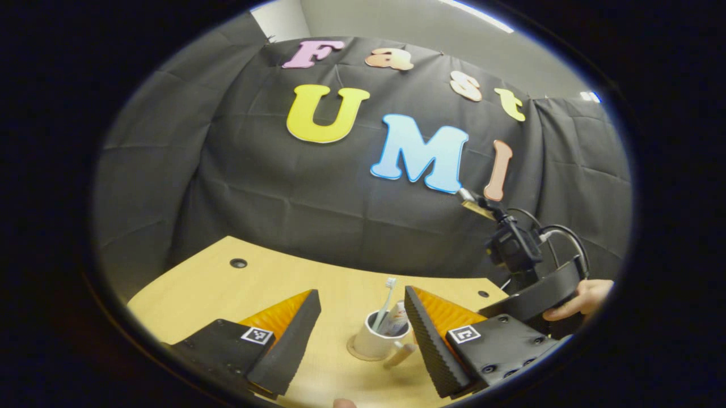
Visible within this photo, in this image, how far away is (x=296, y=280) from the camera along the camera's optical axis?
0.477 m

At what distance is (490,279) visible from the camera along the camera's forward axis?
81.4cm

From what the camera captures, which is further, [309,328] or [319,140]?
[319,140]

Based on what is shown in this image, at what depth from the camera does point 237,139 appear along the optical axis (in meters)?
0.696

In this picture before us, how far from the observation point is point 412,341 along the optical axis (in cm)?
30.4

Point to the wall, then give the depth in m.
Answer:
[255,187], 0.727 m

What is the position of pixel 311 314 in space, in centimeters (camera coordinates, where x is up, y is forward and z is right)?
(-9.3, 11.3, -4.0)

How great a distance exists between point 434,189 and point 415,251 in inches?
12.85

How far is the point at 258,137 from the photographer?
0.703m

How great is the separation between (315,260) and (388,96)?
3.092ft

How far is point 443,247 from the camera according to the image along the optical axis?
2.551 feet

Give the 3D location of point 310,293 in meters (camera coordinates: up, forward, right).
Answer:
(-0.084, 0.134, -0.045)

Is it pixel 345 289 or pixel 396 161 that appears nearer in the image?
pixel 345 289

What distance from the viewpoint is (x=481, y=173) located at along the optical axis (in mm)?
742

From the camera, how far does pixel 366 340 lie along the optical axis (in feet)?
0.821

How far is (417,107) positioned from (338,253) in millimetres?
850

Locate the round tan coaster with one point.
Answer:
(356, 355)

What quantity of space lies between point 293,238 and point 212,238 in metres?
0.552

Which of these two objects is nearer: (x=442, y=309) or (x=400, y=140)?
(x=442, y=309)
